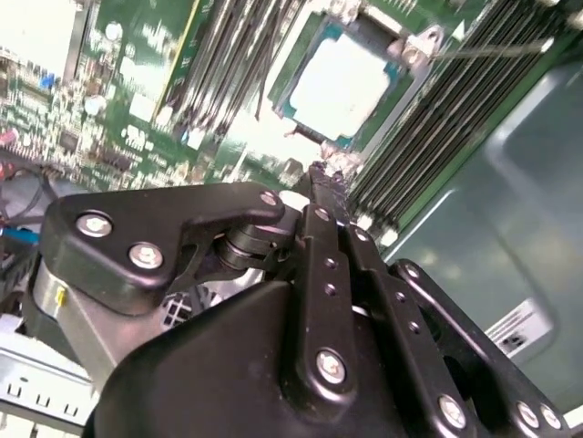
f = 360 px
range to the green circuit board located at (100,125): 0.22 m
